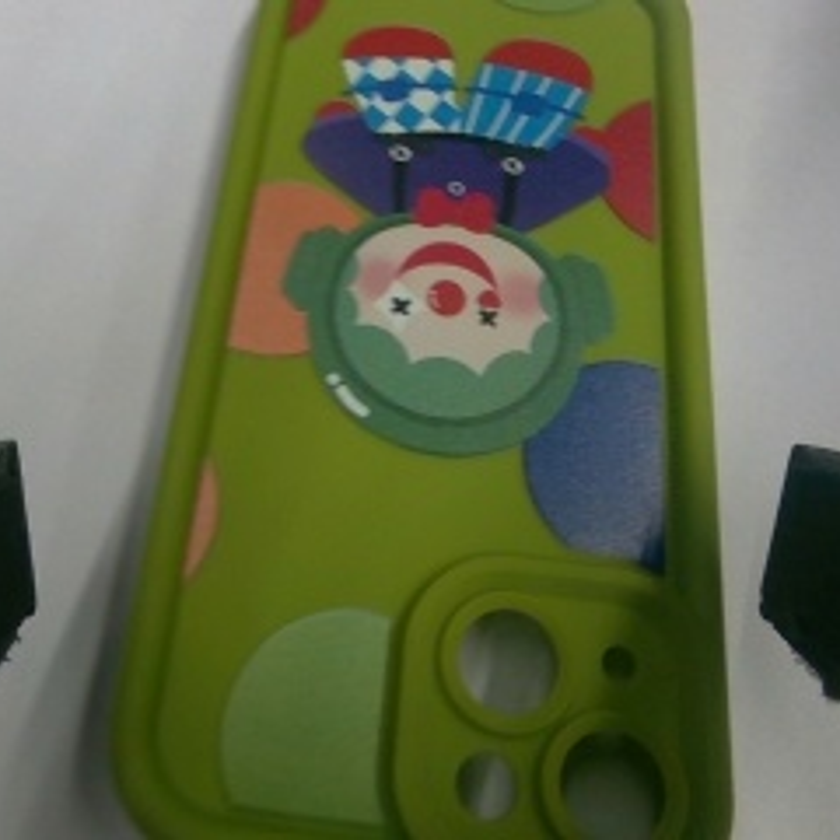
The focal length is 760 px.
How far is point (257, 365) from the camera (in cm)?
10.8
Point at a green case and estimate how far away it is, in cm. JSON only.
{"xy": [428, 474], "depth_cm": 10.3}
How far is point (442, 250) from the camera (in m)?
0.12
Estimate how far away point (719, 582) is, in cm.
10.0
